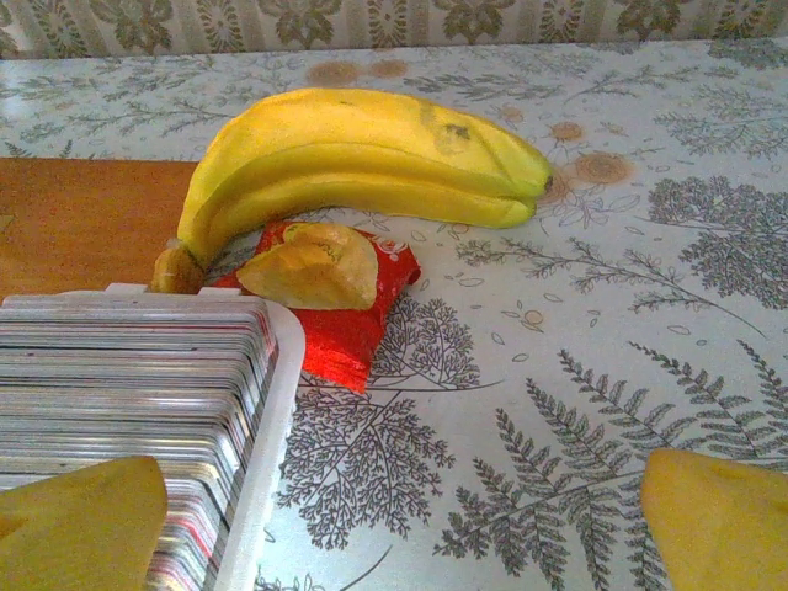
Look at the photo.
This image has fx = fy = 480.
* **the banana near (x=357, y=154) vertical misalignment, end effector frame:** up by 0.038 m
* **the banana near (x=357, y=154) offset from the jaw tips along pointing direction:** 0.151 m
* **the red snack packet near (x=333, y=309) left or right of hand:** left
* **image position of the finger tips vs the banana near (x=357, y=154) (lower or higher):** lower
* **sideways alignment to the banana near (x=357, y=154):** left by 0.018 m
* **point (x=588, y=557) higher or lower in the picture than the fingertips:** lower
